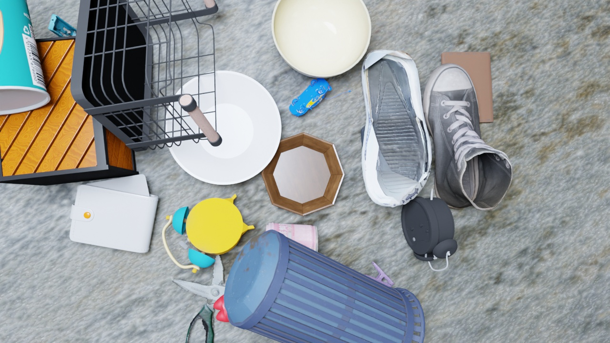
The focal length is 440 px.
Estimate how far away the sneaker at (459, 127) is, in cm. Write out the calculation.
Edges: (456, 64), (477, 209)
Physical size parallel to the image plane ≈ 22.4 cm
Apparent size = √((477 - 456)² + (209 - 64)²) = 147 px
Depth = focal length × physical size / apparent size = 440 × 22.4 / 147 = 67.0 cm
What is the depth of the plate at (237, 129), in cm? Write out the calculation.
Edges: (253, 79), (205, 182)
Physical size parallel to the image plane ≈ 17.8 cm
Apparent size = √((253 - 205)² + (182 - 79)²) = 114 px
Depth = focal length × physical size / apparent size = 440 × 17.8 / 114 = 68.7 cm
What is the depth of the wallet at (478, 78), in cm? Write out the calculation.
Edges: (480, 52), (480, 122)
Physical size parallel to the image plane ≈ 11.9 cm
Apparent size = 122 - 52 = 70 px
Depth = focal length × physical size / apparent size = 440 × 11.9 / 70 = 74.8 cm
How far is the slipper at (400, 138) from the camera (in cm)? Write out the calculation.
Edges: (396, 51), (395, 207)
Physical size parallel to the image plane ≈ 24.8 cm
Apparent size = √((396 - 395)² + (207 - 51)²) = 156 px
Depth = focal length × physical size / apparent size = 440 × 24.8 / 156 = 69.9 cm
